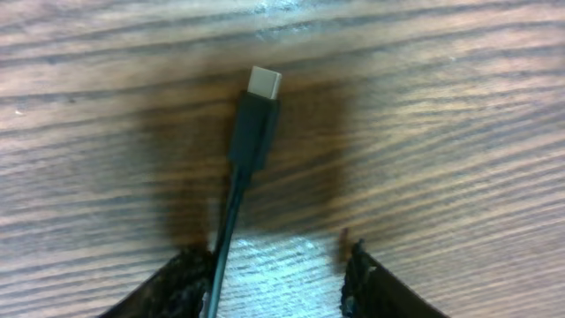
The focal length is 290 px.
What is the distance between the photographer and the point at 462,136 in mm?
95

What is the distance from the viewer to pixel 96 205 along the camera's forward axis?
93 mm

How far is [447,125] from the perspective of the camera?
93 millimetres

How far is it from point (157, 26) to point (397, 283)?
9.2 cm

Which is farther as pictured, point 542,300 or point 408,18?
point 542,300

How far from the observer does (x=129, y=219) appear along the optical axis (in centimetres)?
9.5

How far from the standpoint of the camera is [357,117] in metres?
0.091

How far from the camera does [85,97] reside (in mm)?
83

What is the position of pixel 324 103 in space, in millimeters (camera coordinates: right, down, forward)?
(14, -17, 89)

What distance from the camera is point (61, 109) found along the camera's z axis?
84 mm

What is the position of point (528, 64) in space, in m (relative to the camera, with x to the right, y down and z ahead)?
(0.078, -0.029, 0.089)

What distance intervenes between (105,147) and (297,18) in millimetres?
69

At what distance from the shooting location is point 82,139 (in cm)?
8.7

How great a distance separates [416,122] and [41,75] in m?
0.114

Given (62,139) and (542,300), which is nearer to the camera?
(62,139)

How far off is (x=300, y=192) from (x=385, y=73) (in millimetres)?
46

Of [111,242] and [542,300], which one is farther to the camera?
[542,300]
